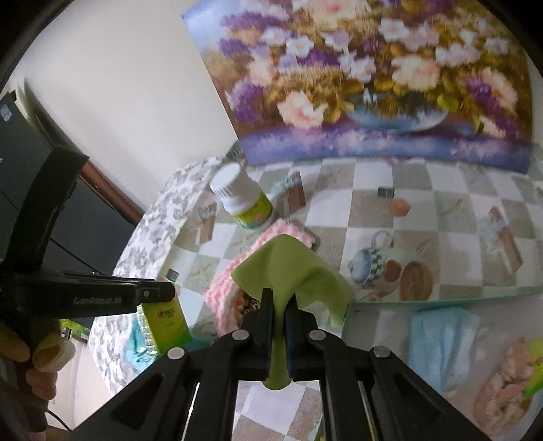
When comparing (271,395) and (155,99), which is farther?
(155,99)

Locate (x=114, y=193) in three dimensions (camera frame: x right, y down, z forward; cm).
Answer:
(-113.5, -32.6, 112.7)

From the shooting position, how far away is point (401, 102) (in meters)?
0.218

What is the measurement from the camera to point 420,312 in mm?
153

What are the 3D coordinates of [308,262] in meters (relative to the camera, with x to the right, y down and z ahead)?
(0.020, 0.014, 0.125)

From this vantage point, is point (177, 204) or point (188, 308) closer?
point (188, 308)

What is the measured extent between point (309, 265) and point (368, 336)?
124 mm

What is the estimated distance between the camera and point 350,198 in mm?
283

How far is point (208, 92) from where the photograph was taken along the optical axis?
396 millimetres

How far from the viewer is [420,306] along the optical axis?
15.4cm

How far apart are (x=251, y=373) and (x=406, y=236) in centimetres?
23.2

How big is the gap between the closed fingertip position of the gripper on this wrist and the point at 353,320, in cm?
11.4

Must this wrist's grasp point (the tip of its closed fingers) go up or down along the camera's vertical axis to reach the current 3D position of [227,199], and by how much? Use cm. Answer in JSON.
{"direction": "up", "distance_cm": 8.9}

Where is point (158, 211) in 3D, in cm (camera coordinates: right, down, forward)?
(-34.0, -8.0, 54.0)

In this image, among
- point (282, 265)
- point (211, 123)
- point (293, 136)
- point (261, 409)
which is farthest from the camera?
point (211, 123)

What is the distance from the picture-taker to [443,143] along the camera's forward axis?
22.4 centimetres

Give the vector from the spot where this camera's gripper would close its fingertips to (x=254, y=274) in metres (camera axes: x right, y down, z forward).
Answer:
(-0.014, -0.014, 0.001)

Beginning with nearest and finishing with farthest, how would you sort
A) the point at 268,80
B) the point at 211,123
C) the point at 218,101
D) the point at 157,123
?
the point at 268,80 < the point at 218,101 < the point at 211,123 < the point at 157,123

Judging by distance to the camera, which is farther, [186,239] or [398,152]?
[186,239]

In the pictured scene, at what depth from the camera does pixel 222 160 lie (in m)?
0.456

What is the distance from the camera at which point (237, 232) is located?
1.137 feet

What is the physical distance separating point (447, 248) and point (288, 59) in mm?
351

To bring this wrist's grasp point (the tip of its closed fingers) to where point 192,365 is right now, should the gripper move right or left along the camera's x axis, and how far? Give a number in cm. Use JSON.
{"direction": "left", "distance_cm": 3.2}

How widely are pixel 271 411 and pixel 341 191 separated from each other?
31.0 centimetres

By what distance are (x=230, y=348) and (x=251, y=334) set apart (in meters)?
0.014

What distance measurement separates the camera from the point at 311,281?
0.130 m

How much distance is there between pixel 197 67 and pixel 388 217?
0.506m
